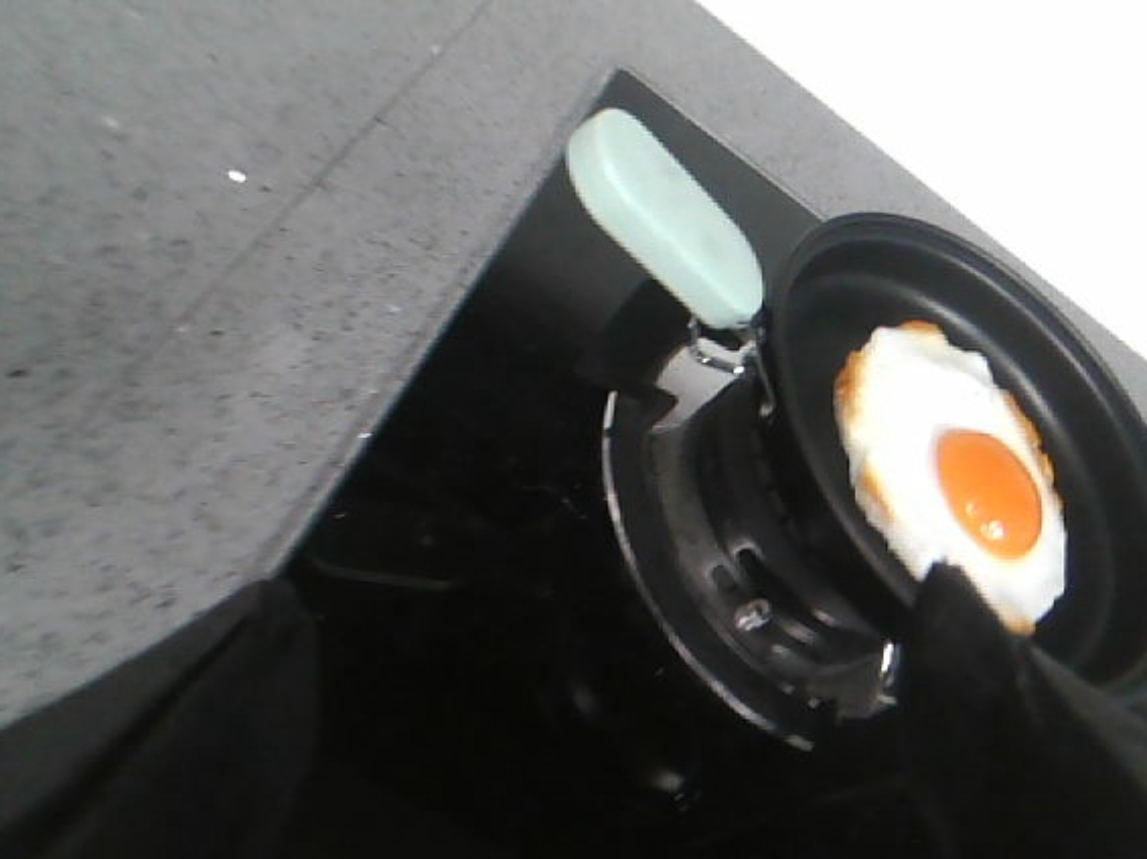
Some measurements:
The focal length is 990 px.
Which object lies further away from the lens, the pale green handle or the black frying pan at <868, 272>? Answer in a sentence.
Of the pale green handle and the black frying pan at <868, 272>, the one sitting further away is the black frying pan.
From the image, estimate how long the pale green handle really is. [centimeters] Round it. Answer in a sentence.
The length of the pale green handle is about 6 cm.
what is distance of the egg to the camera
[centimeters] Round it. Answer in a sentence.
In this image, the depth of the egg is roughly 30 cm.
